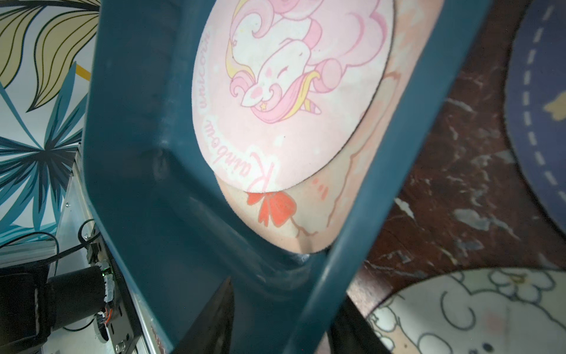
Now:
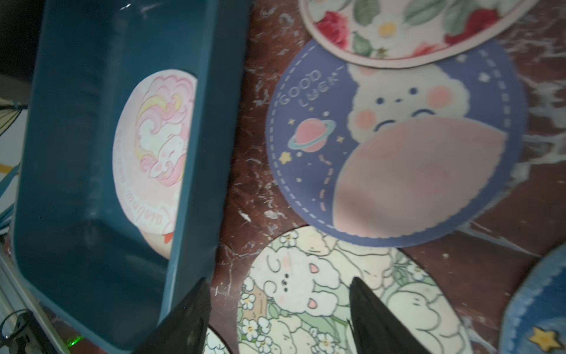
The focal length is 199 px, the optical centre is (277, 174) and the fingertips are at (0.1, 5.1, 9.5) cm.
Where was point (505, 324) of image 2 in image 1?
out of view
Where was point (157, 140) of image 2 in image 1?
[262, 48]
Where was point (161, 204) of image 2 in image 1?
[252, 149]
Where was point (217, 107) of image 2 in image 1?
out of view
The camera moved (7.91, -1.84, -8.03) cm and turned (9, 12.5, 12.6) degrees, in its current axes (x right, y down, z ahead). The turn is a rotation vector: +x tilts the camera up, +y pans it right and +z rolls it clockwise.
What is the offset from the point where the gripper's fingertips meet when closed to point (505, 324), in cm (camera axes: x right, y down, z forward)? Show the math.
Match in image 1: out of view, so can't triangulate
Estimated depth ≈ 12.4 cm
Right of the camera ≈ 14.2 cm
Down from the camera ≈ 8.7 cm
Offset = (right, down, depth) - fingertips = (14.2, 8.7, 12.4) - (0.1, 5.1, 9.5) = (14.1, 3.6, 2.9) cm
Is that point where the fingertips would close? no
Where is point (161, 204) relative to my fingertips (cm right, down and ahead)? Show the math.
Match in image 1: (252, 149)
Lens distortion: small
With the camera's turn undone = (252, 149) rotated by (-9, -12.5, -12.6) degrees = (205, 191)
Disparity in x = 205 - 161 = 44 px
Pixels from centre = 205 - 277 = -72 px
Depth = (focal length * move right - pixels from centre * move ahead) / disparity = (199 * 7.91 - (-72) * (-8.03)) / 44 = (1574.09 - 578.16) / 44 = 995.93 / 44 = 22.6 cm
Right of the camera ≈ -13.3 cm
Down from the camera ≈ 3.2 cm
Offset = (right, down, depth) - fingertips = (-13.3, 3.2, 22.6) - (0.1, 5.1, 9.5) = (-13.4, -1.9, 13.1) cm
Is that point where the fingertips would close? no
